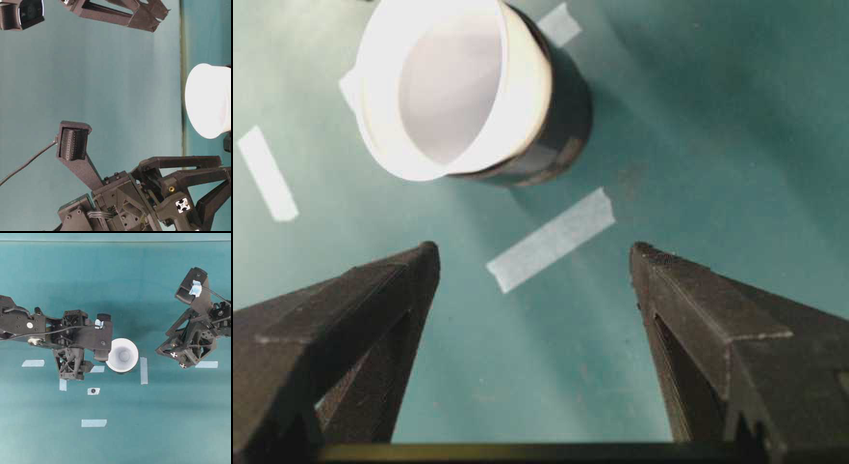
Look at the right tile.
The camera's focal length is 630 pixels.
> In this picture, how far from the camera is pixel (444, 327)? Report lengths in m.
Around 0.337 metres
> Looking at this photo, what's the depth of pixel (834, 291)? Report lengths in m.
Around 0.274 metres
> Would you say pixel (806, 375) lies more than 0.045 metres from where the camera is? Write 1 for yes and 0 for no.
1
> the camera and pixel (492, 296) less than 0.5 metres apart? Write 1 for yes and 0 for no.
1
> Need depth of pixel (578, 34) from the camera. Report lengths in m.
Around 0.313 metres
